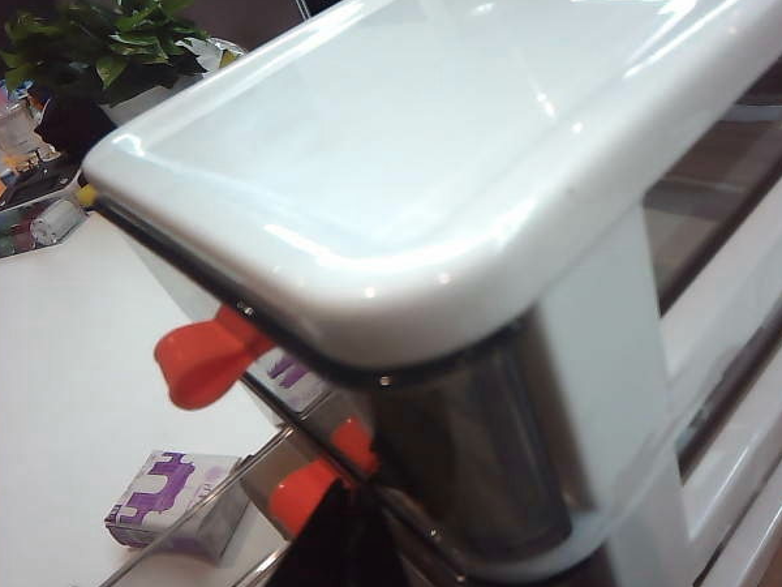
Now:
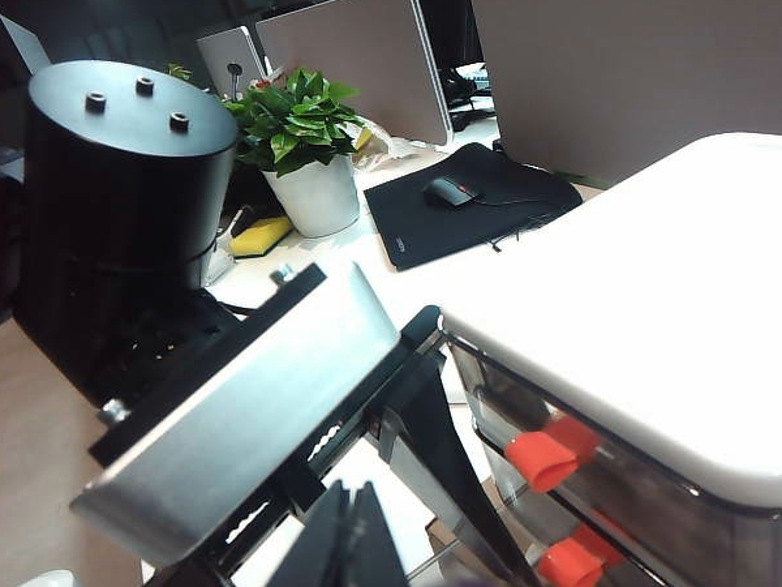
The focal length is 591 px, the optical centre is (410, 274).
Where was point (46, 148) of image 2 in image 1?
moved
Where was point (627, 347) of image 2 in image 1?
[284, 158]
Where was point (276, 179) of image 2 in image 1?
[111, 110]
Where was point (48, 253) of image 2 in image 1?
out of view
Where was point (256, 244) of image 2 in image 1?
hidden
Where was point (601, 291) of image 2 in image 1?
[292, 101]
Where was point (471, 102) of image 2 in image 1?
hidden
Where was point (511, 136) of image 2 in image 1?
hidden
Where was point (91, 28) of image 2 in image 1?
out of view
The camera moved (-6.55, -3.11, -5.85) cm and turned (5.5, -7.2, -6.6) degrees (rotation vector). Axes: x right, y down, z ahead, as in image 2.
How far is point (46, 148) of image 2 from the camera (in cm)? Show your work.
Same point in image 1: it moved, so can't triangulate
Depth ≈ 16.8 cm
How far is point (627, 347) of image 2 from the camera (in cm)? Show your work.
Same point in image 1: (284, 158)
Lens distortion: small
With the camera's turn undone = (284, 158) rotated by (-5.5, 7.2, 6.6) degrees = (372, 208)
Parallax in x = 372 - 627 = -255 px
Pixels from centre = 372 - 410 = -38 px
Depth = (focal length · move right - pixels from centre · move ahead) / parallax = (591 · (-6.55) - (-38) · (-5.85)) / (-255) = (-3871.05 - 222.3) / (-255) = -4093.35 / (-255) = 16.1 cm
